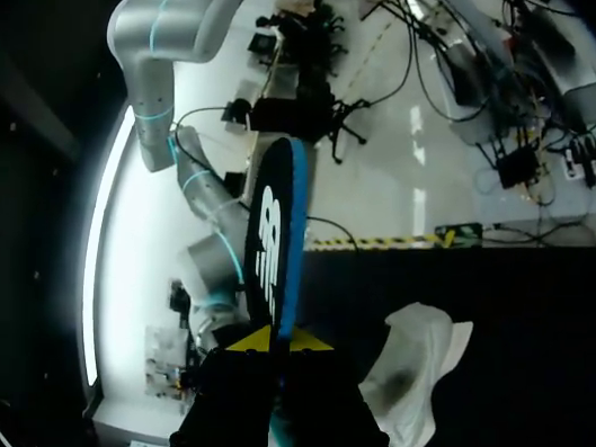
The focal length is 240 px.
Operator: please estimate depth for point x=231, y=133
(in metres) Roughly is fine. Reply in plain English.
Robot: The camera is separated from point x=231, y=133 by 3.10 m.
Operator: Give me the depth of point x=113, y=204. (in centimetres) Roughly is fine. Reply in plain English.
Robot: The distance from the camera to point x=113, y=204 is 245 cm.
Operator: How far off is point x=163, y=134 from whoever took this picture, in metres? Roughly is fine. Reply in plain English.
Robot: Point x=163, y=134 is at a depth of 0.46 m.
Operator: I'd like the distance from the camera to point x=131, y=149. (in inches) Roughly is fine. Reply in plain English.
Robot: The camera sees point x=131, y=149 at a depth of 101 in.
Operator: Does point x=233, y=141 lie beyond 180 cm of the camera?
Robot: Yes
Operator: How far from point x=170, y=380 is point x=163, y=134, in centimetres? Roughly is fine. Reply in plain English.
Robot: Taking depth into account, point x=163, y=134 and point x=170, y=380 are 344 cm apart.
